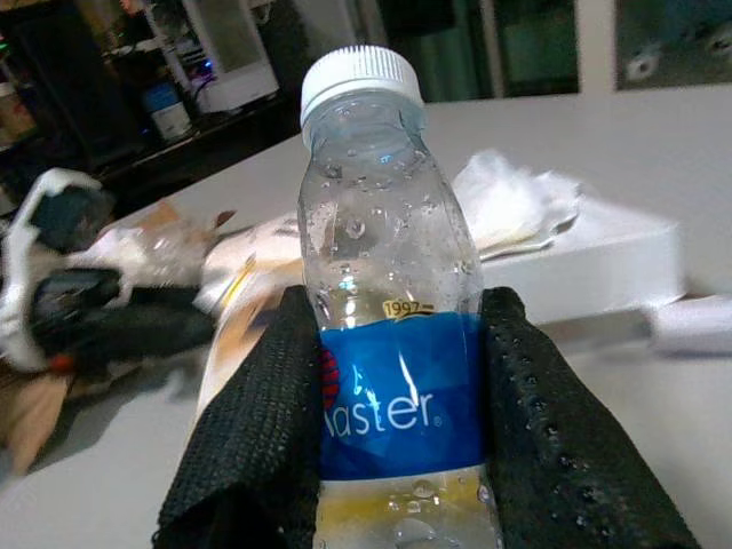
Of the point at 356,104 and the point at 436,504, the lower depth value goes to the point at 436,504.
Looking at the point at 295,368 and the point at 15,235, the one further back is the point at 15,235.
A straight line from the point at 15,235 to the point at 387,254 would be 9.5 inches long.
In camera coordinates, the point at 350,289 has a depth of 3.3 inches.
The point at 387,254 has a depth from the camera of 3.4 inches.
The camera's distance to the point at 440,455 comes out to 2.8 inches.
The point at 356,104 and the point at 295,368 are 2.2 inches apart.
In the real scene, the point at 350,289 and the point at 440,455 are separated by 1.2 inches, point to point.
